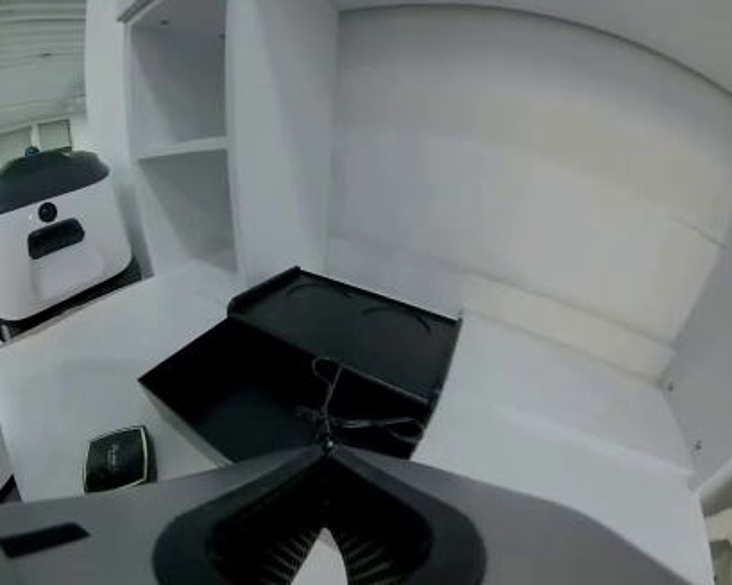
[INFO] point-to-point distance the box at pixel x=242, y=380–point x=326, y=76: 47.5 centimetres.
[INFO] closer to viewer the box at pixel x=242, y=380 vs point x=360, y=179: The box at pixel x=242, y=380.
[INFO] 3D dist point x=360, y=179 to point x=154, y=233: 41.2 centimetres.
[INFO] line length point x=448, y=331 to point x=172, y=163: 55.9 centimetres.
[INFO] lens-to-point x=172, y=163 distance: 42.2 centimetres.
